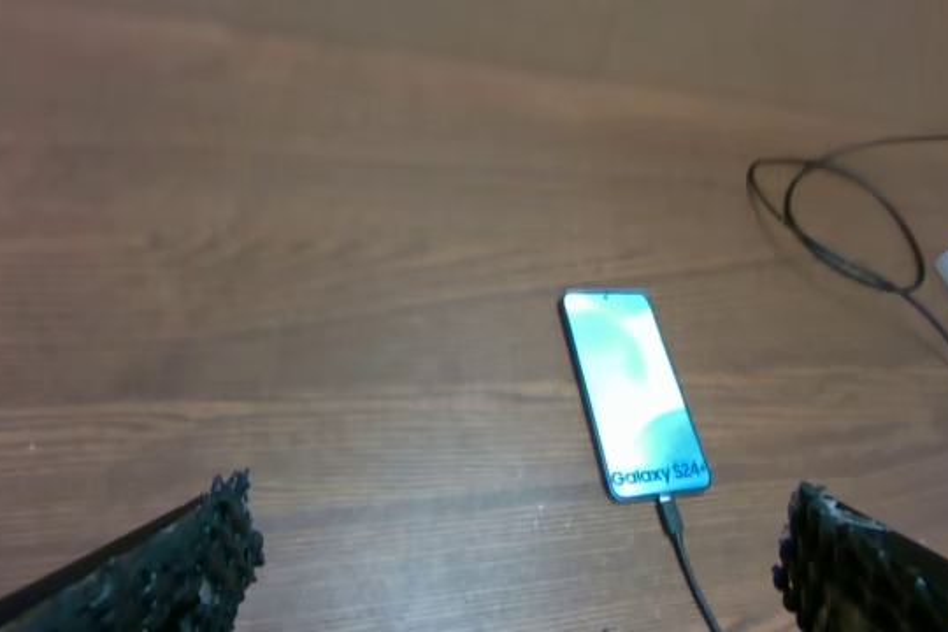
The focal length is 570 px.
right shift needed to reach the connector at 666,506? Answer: Yep.
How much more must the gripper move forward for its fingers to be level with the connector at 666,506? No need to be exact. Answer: 20 cm.
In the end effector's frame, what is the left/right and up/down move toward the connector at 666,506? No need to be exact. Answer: 9 cm to the right, then 20 cm down.
